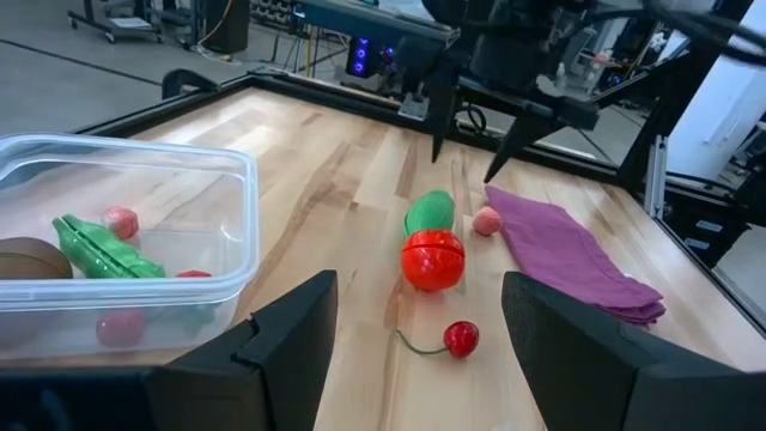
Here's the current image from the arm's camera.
**Question:** Teleop check: in the wrist view, should I jog up or down to line up with the cherry near (121, 325), and how far?
(1) down by 2.8 in
(2) up by 2.8 in
**Answer:** (1) down by 2.8 in

**Question:** Report the distance the cherry near (121, 325) lies ahead of the fingertips along the gripper's heading.
(1) 9.8 in
(2) 3.2 in
(3) 5.6 in
(4) 1.8 in
**Answer:** (2) 3.2 in

**Question:** How far does the arm still need to advance before the fingertips are even with the tupperware?
(1) 30.7 in
(2) 9.0 in
(3) 4.9 in
(4) 16.6 in
**Answer:** (2) 9.0 in

**Question:** How should I move, left or right, to get my gripper in line with the tupperware?
(1) right
(2) left
**Answer:** (2) left

**Question:** Which way to the cherry near (121, 325) from the tool tip, left or right?
(1) left
(2) right
**Answer:** (1) left

